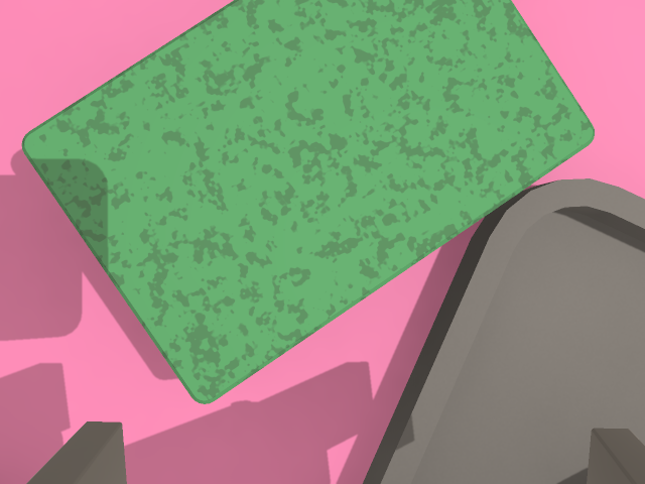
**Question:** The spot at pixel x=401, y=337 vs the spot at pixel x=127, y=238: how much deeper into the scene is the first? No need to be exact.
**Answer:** The gap is 34 mm.

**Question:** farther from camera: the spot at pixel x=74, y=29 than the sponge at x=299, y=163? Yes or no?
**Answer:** yes

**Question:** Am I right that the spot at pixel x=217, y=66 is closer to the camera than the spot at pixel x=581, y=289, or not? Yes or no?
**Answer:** yes

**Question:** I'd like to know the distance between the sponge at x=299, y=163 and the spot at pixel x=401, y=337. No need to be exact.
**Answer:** Best guess: 60 mm.

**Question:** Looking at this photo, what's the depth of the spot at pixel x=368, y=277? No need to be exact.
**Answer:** Roughly 135 mm from the viewpoint.

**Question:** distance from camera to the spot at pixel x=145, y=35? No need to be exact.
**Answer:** That's 165 mm.

